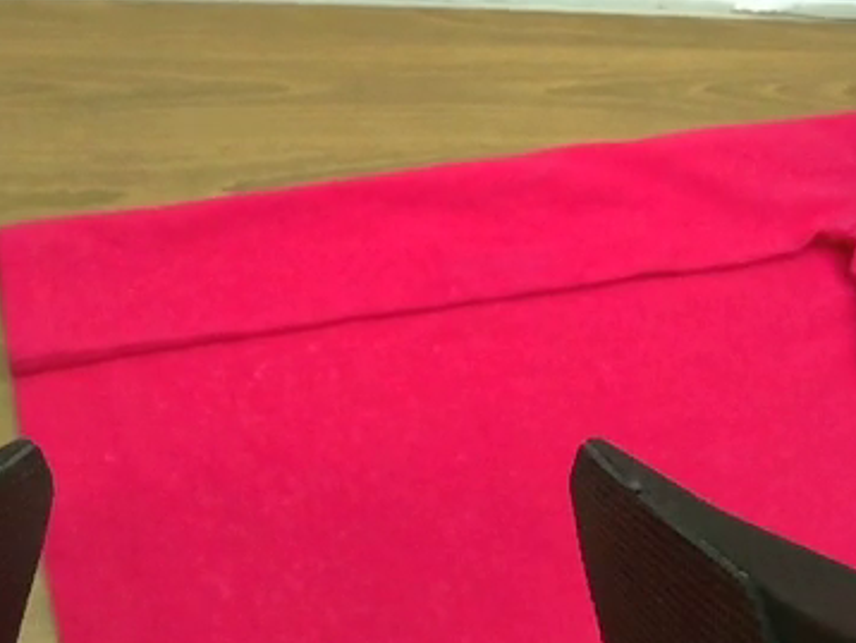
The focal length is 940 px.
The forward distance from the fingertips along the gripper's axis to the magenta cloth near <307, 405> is 6.4in.
